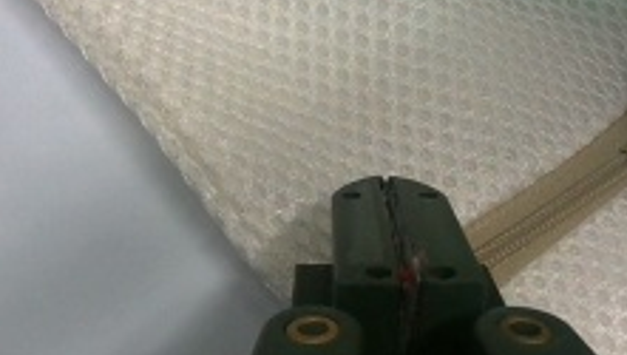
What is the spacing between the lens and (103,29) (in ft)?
0.414

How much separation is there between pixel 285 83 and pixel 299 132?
0.039 feet

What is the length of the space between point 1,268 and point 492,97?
101mm

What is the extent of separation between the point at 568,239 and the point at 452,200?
0.026m

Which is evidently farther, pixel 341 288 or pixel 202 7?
pixel 202 7

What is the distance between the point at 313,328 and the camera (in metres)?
0.070

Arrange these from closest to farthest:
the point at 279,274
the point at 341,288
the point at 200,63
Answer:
the point at 341,288
the point at 279,274
the point at 200,63

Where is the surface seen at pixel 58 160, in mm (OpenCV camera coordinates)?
(-48, -3, 117)

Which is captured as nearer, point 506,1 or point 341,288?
point 341,288

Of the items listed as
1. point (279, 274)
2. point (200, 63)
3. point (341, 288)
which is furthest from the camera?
point (200, 63)

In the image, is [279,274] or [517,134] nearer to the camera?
[279,274]

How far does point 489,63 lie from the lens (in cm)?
13.7

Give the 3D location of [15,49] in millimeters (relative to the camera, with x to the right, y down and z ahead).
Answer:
(-60, -26, 127)

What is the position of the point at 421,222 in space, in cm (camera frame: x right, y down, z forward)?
(1.5, 0.6, 8.6)

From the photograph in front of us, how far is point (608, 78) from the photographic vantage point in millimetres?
136

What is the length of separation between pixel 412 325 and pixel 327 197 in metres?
0.043

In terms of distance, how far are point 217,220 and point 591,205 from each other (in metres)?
0.074

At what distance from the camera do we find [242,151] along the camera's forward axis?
0.119 meters

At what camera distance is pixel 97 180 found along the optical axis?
0.117 meters

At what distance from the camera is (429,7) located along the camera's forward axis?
0.142 meters

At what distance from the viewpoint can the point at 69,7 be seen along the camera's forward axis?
12.7cm

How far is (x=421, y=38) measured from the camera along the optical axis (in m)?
0.138

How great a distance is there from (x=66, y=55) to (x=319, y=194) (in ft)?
0.195
